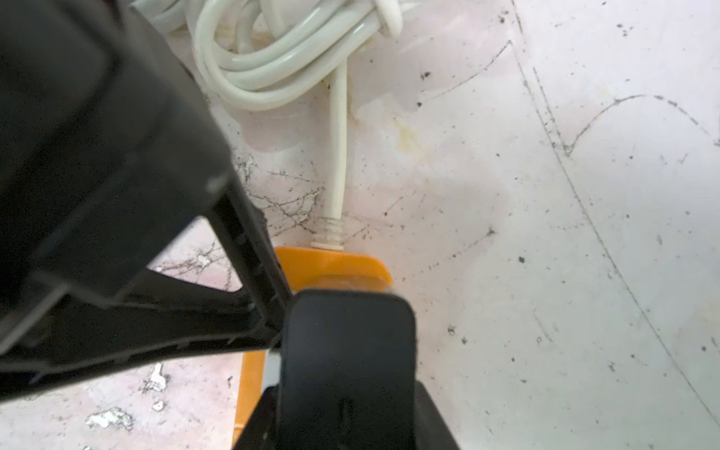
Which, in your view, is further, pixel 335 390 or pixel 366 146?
pixel 366 146

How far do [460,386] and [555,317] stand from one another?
0.161ft

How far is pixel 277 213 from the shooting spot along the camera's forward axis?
15.9 cm

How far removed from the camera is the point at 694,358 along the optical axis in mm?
170

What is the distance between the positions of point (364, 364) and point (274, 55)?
110 mm

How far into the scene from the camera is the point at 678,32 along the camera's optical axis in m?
0.18

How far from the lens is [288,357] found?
80 millimetres

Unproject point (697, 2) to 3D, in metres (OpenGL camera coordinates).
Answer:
(0.165, 0.102, -0.183)

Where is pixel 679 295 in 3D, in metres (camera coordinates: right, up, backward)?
(0.137, -0.028, -0.171)

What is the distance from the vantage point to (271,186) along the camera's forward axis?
6.29 inches

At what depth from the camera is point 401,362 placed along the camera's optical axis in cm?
8.2

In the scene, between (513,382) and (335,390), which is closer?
(335,390)

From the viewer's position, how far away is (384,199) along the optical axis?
0.538ft

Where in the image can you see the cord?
(338, 145)

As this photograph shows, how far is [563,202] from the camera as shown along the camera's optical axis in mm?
171

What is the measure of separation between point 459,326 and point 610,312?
0.216ft

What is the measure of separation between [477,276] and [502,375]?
0.126 ft
